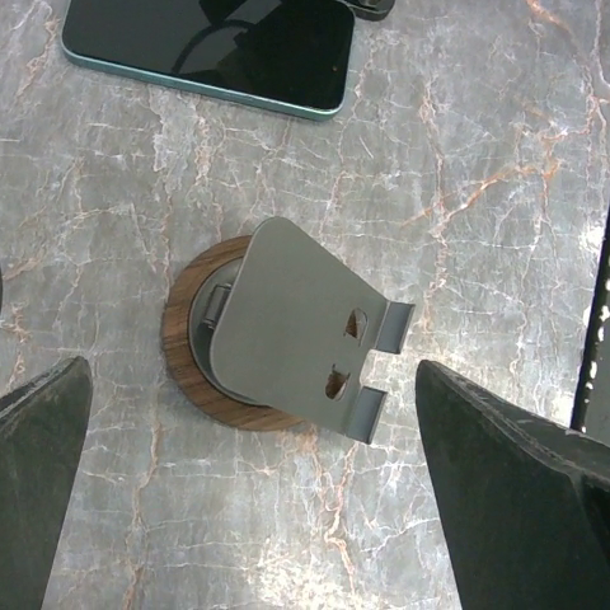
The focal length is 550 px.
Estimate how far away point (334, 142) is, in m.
0.293
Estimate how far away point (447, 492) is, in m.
0.124
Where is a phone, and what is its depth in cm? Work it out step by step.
Pixel: (248, 51)
Edges: (70, 59), (348, 59)
Size in the image = 348 - 70 = 278 px
Physical size ≈ 14.3 cm
Depth = focal length × physical size / size in the image = 550 × 14.3 / 278 = 28.3 cm
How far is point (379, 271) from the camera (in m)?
0.284
